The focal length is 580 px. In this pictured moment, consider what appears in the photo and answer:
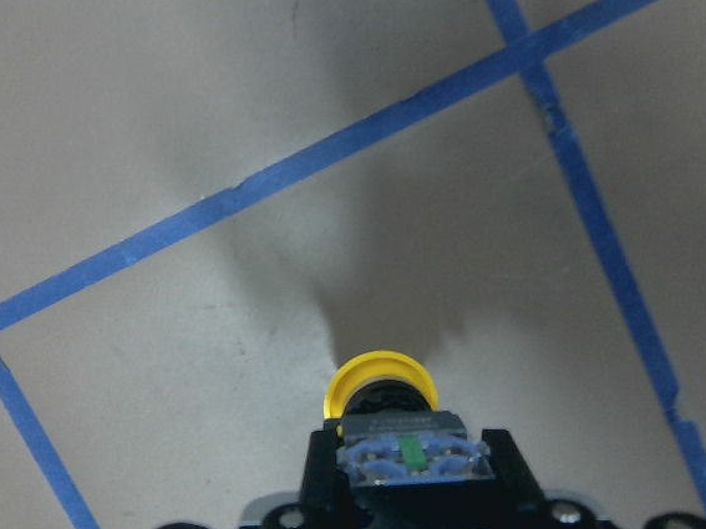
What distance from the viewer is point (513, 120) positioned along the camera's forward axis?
8.39 inches

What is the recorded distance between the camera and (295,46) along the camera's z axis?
0.213 meters

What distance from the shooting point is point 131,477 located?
25.3 centimetres

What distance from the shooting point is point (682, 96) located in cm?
20.8

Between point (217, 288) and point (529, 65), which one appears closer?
point (529, 65)

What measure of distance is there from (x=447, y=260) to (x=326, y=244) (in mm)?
47

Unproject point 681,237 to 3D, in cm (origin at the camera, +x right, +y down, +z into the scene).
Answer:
(12.5, -1.0, 21.8)

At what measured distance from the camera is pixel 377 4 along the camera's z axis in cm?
20.8

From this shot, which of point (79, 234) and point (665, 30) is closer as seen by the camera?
point (665, 30)

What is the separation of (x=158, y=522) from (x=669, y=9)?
11.32 inches

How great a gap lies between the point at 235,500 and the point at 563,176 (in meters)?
0.190

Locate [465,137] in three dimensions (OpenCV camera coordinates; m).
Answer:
(0.042, -0.047, 0.216)

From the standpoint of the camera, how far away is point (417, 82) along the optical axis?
21.3 cm

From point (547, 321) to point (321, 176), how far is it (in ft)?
0.344

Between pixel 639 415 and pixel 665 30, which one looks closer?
pixel 665 30

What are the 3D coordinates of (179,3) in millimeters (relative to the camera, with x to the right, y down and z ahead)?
(-63, -95, 212)

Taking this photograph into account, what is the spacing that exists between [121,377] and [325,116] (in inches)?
5.33

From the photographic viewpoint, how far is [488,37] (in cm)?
20.8

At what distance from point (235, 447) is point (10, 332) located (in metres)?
0.103

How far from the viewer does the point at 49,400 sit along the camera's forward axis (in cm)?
24.8

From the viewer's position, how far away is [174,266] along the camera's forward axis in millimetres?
232
